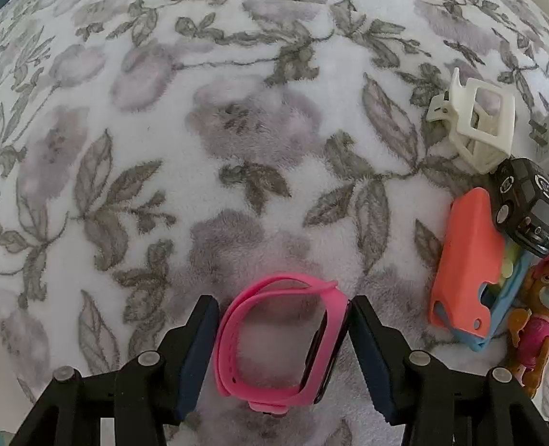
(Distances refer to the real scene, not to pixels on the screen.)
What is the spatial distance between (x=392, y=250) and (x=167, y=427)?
142mm

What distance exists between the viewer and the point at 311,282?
111 mm

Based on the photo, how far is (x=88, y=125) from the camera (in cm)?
15.1

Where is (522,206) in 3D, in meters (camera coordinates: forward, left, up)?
(0.098, -0.112, 0.008)

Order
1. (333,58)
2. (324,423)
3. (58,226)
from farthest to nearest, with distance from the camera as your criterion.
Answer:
1. (333,58)
2. (58,226)
3. (324,423)

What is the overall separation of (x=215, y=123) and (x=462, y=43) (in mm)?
200

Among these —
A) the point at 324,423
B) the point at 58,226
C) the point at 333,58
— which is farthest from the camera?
the point at 333,58

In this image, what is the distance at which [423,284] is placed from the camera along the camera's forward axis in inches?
5.08

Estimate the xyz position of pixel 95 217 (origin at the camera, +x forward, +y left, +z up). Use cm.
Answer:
(13.8, 9.6, 0.3)

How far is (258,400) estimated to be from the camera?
105 mm

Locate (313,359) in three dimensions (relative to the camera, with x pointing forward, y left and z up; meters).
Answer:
(0.103, -0.015, -0.052)

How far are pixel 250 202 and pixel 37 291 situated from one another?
0.452 feet

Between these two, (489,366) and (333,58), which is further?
(333,58)

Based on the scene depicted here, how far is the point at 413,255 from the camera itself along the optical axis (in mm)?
132

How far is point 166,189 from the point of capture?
14.1 cm

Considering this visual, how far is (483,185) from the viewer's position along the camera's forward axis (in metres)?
0.14

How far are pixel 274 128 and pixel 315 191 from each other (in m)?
0.04

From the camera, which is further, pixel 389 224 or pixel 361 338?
pixel 389 224

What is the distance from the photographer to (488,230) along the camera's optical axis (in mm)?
114

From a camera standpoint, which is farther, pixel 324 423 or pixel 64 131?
pixel 64 131

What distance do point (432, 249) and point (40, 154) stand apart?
24.4 centimetres

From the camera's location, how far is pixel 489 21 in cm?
17.9

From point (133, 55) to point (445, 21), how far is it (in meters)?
0.23
